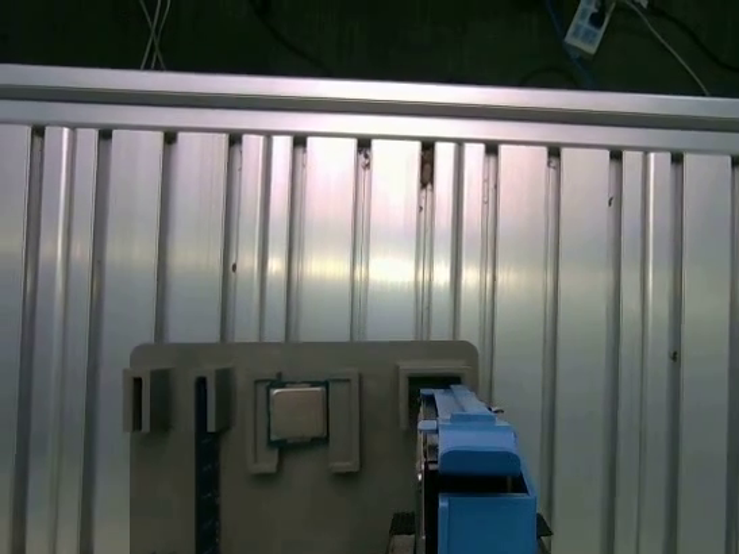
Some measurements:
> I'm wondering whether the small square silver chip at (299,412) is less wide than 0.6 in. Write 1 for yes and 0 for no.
0
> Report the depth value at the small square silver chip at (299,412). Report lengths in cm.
31.2 cm
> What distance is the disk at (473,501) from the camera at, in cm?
11.3 cm
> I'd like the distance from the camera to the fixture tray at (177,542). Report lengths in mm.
313 mm
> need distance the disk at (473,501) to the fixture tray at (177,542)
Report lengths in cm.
27.0 cm
